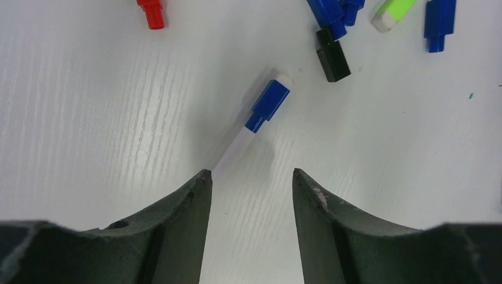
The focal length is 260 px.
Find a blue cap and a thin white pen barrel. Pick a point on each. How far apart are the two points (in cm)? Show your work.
Blue cap: at (276, 92), depth ≈ 15.8 cm
Thin white pen barrel: at (244, 137), depth ≈ 17.2 cm
Difference across the image ≈ 3.4 cm
Depth difference = 17.2 - 15.8 = 1.4 cm
Total distance = √(difference across the image² + depth difference²) = √(3.4² + 1.4²) = 3.7 cm
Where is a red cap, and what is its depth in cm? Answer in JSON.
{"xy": [154, 23], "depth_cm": 14.2}
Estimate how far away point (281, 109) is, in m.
0.172
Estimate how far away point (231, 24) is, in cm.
15.6
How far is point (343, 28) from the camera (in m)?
0.160
